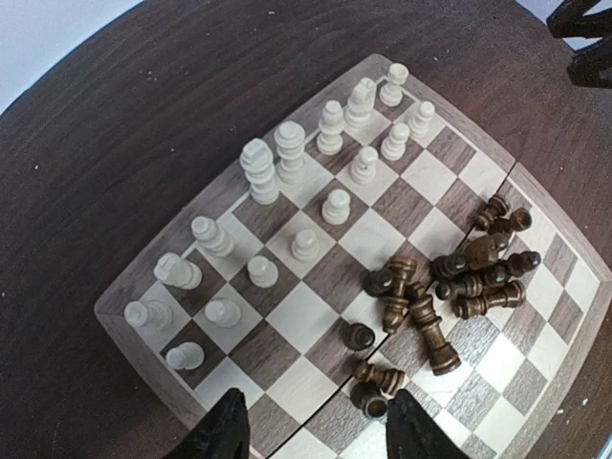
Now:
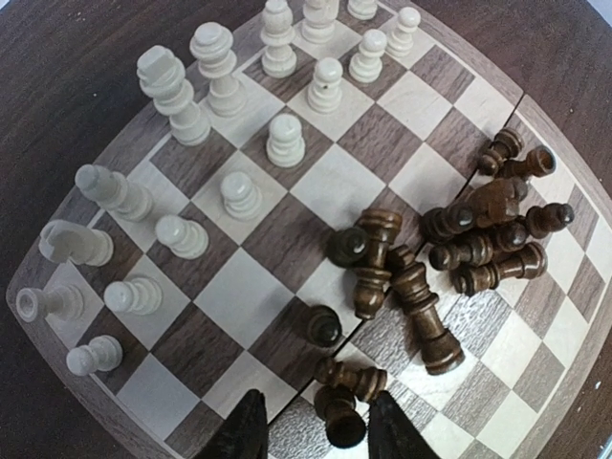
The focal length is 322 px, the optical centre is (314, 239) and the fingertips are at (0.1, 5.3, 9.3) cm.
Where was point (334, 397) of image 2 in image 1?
[366, 388]
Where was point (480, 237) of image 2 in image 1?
[473, 277]
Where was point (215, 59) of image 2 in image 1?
[292, 148]
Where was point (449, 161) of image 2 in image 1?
[453, 220]
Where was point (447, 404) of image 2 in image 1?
[449, 403]
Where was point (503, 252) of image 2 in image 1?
[491, 288]
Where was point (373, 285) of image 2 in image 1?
[395, 309]
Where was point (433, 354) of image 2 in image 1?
[437, 359]
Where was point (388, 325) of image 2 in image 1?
[406, 339]
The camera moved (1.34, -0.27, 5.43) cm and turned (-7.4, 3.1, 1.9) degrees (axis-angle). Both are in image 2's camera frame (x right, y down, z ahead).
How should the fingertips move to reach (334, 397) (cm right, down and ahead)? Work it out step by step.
Match in image 1: (366, 388)
Lens distortion: significant, but it mostly cancels in the depth
Corrected for the turn = (366, 388) rotated by (7.4, -3.1, -1.9) degrees = (350, 338)
Shift in y = 338 - 397 = -59 px
Pixels from centre = 338 - 239 = 99 px
Depth = (focal length · move down - pixels from centre · move ahead) / shift = (322 · (-0.27) - 99 · 5.43) / (-59) = (-86.94 - 537.57) / (-59) = -624.51 / (-59) = 10.6 cm
Right of the camera ≈ 0.7 cm
Down from the camera ≈ 5.7 cm
Offset = (right, down, depth) - fingertips = (0.7, 5.7, 10.6) - (0.1, 5.3, 9.3) = (0.6, 0.4, 1.3) cm
Between the fingers? maybe
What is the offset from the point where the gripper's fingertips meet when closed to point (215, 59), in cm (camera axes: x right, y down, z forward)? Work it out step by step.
Match in image 1: (292, 148)
Lens distortion: too large to triangulate
Depth by eye ≈ 9.8 cm
Right of the camera ≈ -3.5 cm
Down from the camera ≈ -6.3 cm
Offset = (right, down, depth) - fingertips = (-3.5, -6.3, 9.8) - (0.1, 5.3, 9.3) = (-3.6, -11.6, 0.5) cm
Between the fingers? no
